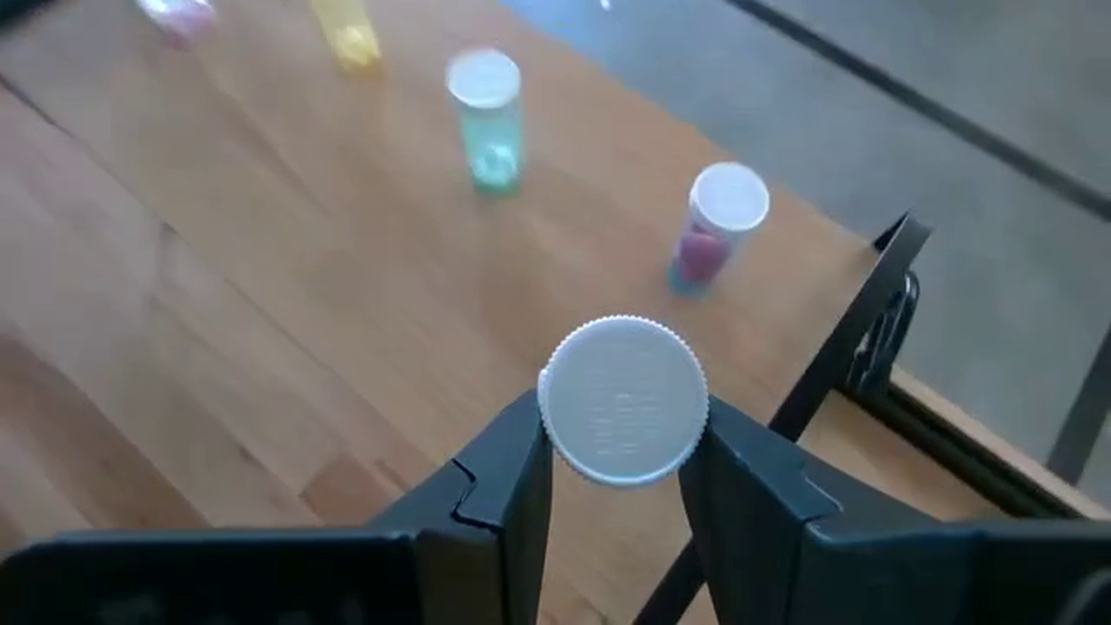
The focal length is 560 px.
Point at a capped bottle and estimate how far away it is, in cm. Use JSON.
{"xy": [624, 398], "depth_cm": 8.8}
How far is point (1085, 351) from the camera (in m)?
1.331
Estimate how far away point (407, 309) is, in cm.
23.8
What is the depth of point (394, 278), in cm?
24.3
